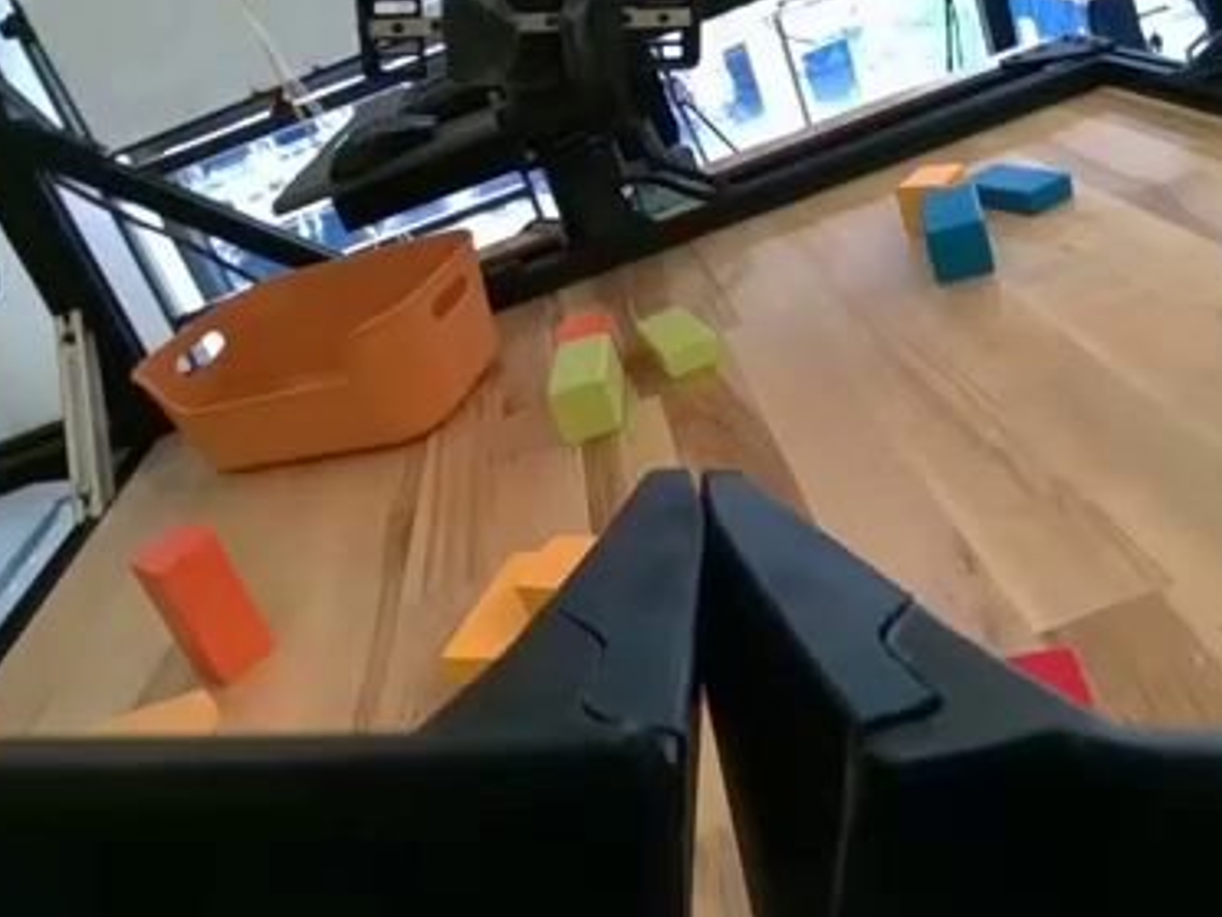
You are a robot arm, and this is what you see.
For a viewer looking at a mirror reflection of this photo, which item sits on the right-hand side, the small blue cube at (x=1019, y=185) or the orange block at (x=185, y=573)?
The orange block.

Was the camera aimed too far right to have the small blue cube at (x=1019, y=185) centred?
No.

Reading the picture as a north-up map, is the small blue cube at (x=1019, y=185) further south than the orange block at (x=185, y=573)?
No.

